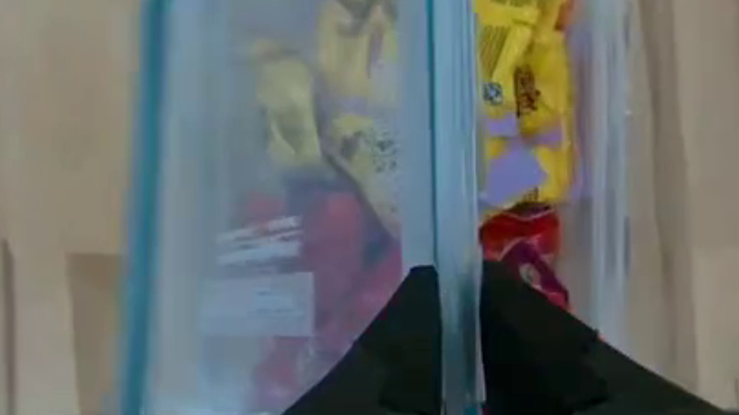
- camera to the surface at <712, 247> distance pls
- It's 9.9 inches away.
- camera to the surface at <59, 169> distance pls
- It's 14.2 inches away.
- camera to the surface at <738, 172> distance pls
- It's 9.7 inches away.
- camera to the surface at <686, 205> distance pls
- It's 10.0 inches away.
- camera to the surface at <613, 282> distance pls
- It's 10.4 inches away.
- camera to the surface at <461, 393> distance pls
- It's 3.6 inches away.
